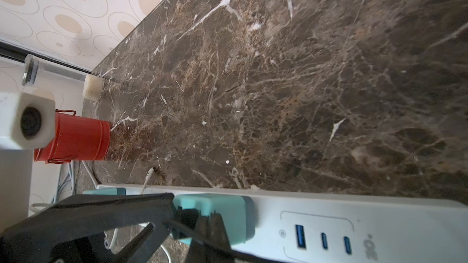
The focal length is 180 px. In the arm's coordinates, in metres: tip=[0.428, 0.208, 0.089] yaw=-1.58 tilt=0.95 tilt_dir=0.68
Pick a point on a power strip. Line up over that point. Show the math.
Power strip: pixel (385, 239)
Spot straight below the gripper: (243, 213)
Offset right in the image ≈ 0.068 m
Offset up in the image ≈ -0.004 m
Image right, in the arm's axes = (cos(yaw), sin(yaw)) = (cos(-1.58), sin(-1.58)) = (-0.009, -1.000)
Image up, in the arm's axes = (-sin(yaw), cos(yaw)) = (1.000, -0.009)
Move = offset right × image right + offset up × image up = 0.068 × (-0.009, -1.000) + (-0.004) × (1.000, -0.009) = (-0.005, -0.068) m
Goal = tip + move = (0.428, 0.208) + (-0.005, -0.068) = (0.423, 0.140) m
Length of the move = √((-0.005)² + (-0.068)²) = 0.068 m
Lined up before the move (within 0.02 m)? 0.068 ≥ 0.02, so no
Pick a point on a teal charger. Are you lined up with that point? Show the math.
Teal charger: pixel (235, 207)
Spot straight below the gripper: (243, 213)
Offset right in the image ≈ -0.004 m
Offset up in the image ≈ 0.003 m
Image right, in the arm's axes = (cos(yaw), sin(yaw)) = (cos(-1.58), sin(-1.58)) = (-0.009, -1.000)
Image up, in the arm's axes = (-sin(yaw), cos(yaw)) = (1.000, -0.009)
Move = offset right × image right + offset up × image up = -0.004 × (-0.009, -1.000) + 0.003 × (1.000, -0.009) = (0.003, 0.004) m
Goal = tip + move = (0.428, 0.208) + (0.003, 0.004) = (0.431, 0.212) m
Length of the move = √(0.003² + 0.004²) = 0.005 m
Lined up (within 0.02 m)? 0.005 < 0.02, so yes
